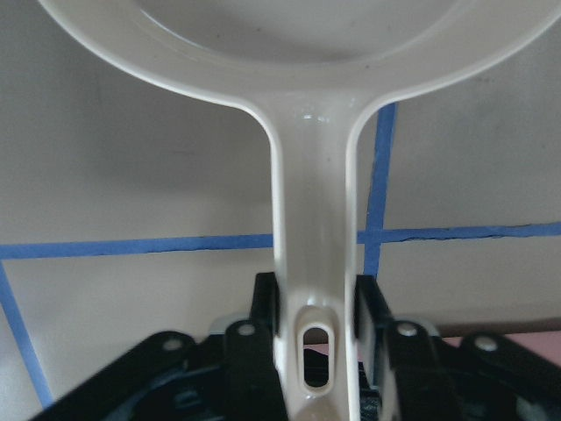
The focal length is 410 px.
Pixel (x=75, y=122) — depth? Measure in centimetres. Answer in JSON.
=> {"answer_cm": 21.0}
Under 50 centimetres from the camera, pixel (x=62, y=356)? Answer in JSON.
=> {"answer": true}
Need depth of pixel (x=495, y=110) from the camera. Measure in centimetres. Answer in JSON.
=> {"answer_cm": 22.7}
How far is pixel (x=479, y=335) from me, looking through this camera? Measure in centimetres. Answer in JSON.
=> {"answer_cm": 10.3}
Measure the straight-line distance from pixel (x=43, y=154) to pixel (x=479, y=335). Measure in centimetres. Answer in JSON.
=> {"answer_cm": 21.8}
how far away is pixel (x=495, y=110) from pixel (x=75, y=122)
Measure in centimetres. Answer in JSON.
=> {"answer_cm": 22.8}
